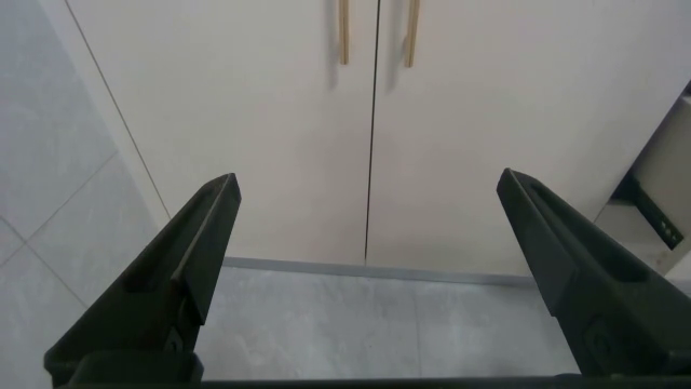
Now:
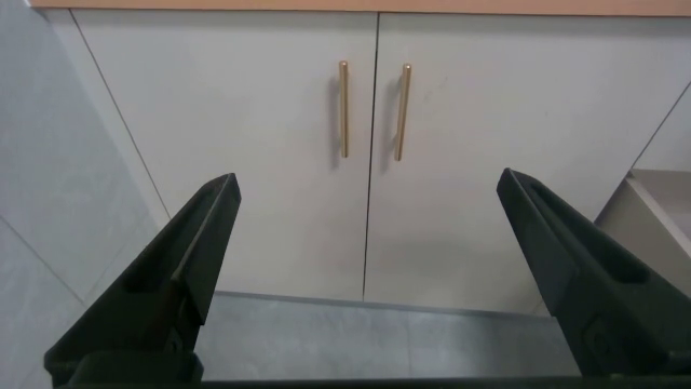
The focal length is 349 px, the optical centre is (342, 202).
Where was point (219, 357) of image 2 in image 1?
[204, 329]
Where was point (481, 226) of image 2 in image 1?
[503, 165]
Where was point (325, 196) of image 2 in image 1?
[322, 126]
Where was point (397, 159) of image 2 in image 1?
[408, 66]
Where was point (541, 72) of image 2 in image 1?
out of view
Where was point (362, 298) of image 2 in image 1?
[364, 262]
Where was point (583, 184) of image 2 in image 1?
[628, 104]
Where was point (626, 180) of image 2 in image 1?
[682, 99]
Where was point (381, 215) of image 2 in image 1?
[387, 152]
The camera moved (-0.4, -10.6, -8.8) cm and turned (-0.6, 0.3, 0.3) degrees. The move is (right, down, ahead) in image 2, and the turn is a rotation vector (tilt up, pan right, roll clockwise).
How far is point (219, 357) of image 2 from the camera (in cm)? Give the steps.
Match in image 1: (204, 329)
Lens distortion: small
Without the rotation = (204, 329) rotated by (0.6, -0.3, -0.3) degrees = (203, 326)
Parallax in y = 326 - 357 = -31 px
Pixels from centre = 326 - 202 = 124 px
Depth = (focal length × move down - pixels from centre × move ahead) / parallax = (349 × (-10.6) - 124 × (-8.8)) / (-31) = (-3699.4 - (-1091.2)) / (-31) = -2608.2 / (-31) = 84.1 cm
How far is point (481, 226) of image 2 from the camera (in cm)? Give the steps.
Match in image 1: (503, 165)
Lens distortion: small
Without the rotation = (503, 165) rotated by (0.6, -0.3, -0.3) degrees = (501, 161)
Parallax in y = 161 - 226 = -65 px
Pixels from centre = 161 - 202 = -41 px
Depth = (focal length × move down - pixels from centre × move ahead) / parallax = (349 × (-10.6) - (-41) × (-8.8)) / (-65) = (-3699.4 - 360.8) / (-65) = -4060.2 / (-65) = 62.5 cm
